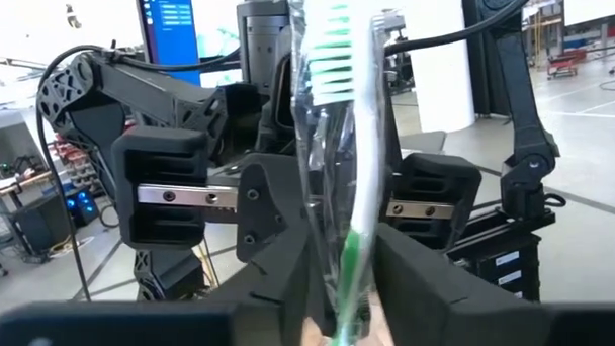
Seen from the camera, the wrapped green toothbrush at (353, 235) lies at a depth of 0.10 m.
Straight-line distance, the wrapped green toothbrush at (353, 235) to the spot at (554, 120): 4.50 m.
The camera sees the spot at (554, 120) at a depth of 3.60 m.
